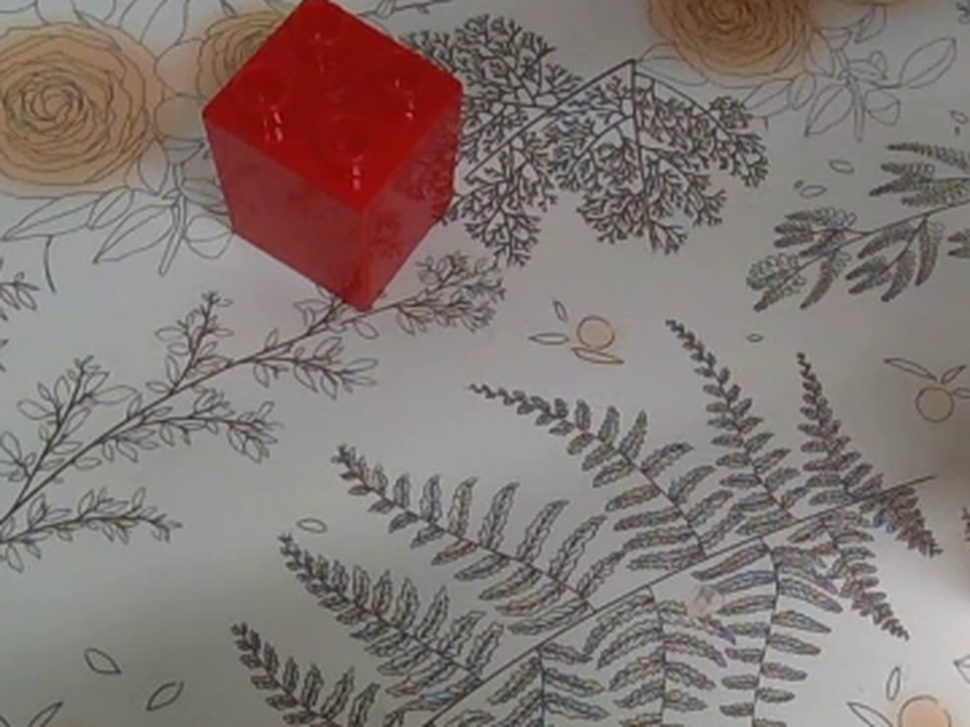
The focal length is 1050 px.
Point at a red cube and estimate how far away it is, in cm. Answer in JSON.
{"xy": [332, 133], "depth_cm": 17.3}
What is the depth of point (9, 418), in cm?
19.0
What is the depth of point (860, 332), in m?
0.223
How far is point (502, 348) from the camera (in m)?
0.209
